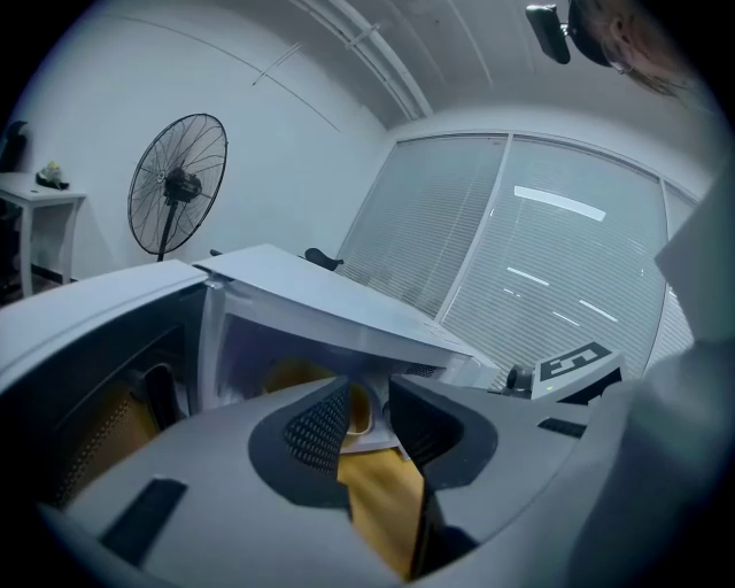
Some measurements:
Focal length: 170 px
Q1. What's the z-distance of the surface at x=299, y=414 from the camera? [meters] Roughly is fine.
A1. It's roughly 0.06 meters from the lens.

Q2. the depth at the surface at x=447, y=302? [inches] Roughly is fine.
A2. It's roughly 35 inches from the lens.

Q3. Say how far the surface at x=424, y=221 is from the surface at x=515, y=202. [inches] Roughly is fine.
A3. That's roughly 22 inches.

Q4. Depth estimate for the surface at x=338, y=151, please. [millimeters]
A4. 1307 millimeters or so.

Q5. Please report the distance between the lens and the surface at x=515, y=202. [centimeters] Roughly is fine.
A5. 72 centimeters.

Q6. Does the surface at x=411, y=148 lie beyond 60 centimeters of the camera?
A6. Yes.

